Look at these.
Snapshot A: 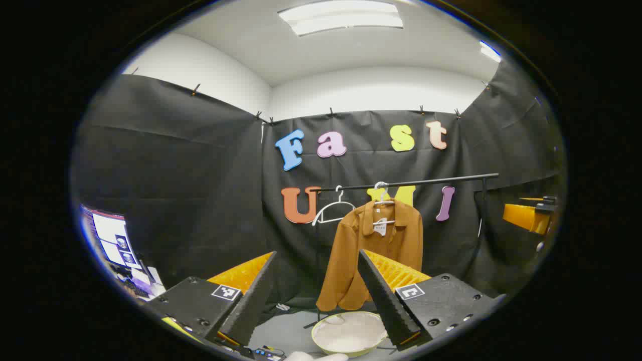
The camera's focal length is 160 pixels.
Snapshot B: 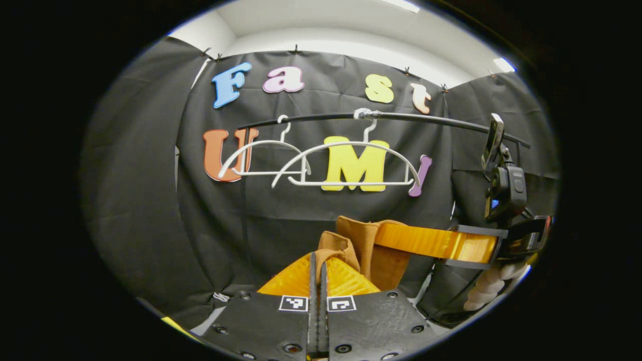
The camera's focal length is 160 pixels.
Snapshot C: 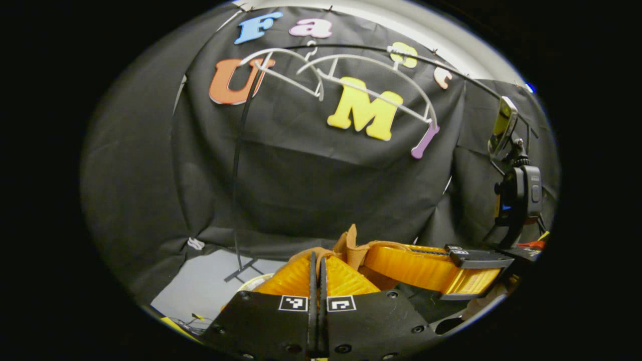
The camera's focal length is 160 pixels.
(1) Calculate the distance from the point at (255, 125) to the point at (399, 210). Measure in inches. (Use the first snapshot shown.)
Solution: 45.8
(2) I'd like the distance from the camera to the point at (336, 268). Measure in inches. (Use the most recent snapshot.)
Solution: 4.3
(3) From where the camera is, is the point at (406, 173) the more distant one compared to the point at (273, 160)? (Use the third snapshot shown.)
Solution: Yes
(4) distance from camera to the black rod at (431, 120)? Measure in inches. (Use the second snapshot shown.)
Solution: 9.3
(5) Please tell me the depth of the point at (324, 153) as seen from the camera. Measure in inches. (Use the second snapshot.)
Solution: 28.8
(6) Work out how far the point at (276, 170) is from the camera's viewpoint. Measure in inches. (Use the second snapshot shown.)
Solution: 28.4
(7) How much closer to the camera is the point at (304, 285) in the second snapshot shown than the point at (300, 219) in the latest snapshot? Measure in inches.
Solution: 30.6
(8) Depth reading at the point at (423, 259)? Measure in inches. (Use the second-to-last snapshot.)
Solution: 34.1
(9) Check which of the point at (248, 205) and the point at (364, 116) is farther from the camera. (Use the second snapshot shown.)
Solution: point at (248, 205)
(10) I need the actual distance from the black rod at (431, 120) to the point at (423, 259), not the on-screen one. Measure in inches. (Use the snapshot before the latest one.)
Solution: 44.1
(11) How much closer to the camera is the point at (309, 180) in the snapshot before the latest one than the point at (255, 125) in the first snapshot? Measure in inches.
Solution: 14.2
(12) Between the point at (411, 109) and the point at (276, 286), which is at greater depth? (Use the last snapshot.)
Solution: point at (411, 109)
